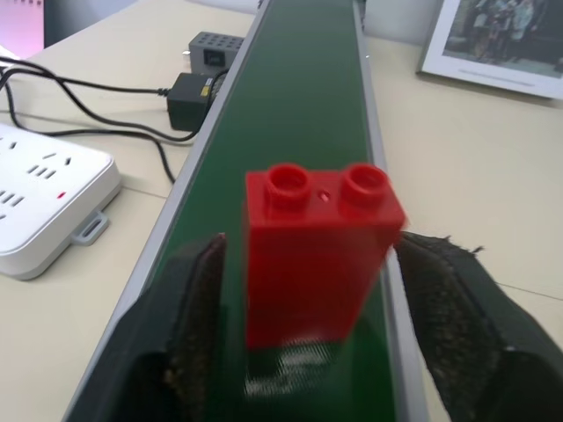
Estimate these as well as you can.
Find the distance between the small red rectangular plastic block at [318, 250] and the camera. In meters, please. ~0.082 meters.
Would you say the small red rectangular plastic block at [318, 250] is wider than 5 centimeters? No.
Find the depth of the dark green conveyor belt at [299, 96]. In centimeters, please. ~22.0 centimeters.
